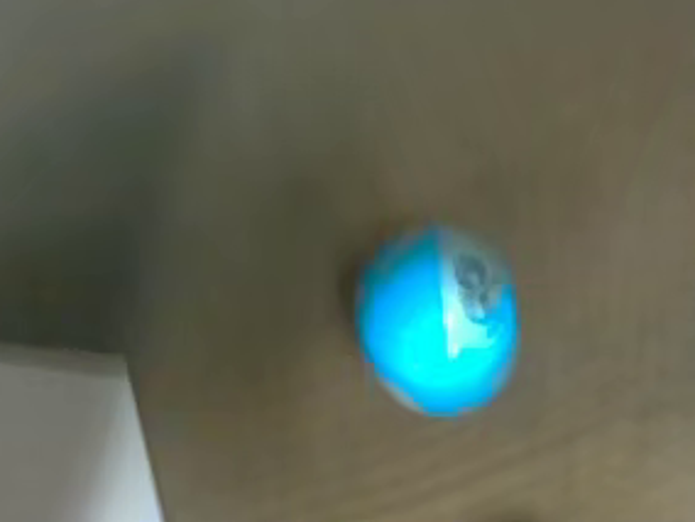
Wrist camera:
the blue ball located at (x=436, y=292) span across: 2.2in.
